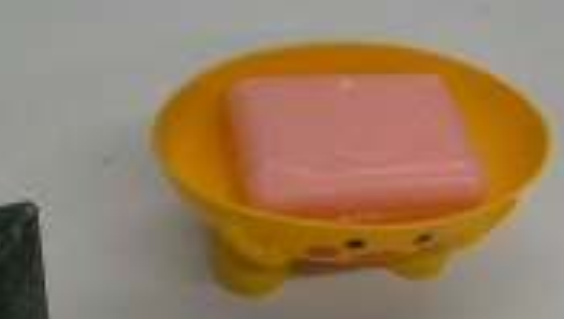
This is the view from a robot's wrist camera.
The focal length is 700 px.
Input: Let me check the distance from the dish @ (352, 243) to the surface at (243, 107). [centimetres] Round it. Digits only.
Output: 6
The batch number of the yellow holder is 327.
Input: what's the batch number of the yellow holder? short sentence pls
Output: The yellow holder's batch number is 327.
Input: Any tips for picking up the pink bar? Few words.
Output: Grip gently by opposite sides; may be slippery.
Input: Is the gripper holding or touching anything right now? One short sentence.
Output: No, nothing is visibly being held or touched by the gripper.
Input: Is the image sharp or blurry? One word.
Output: Blurry
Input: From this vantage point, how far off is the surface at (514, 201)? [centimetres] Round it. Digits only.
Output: 21
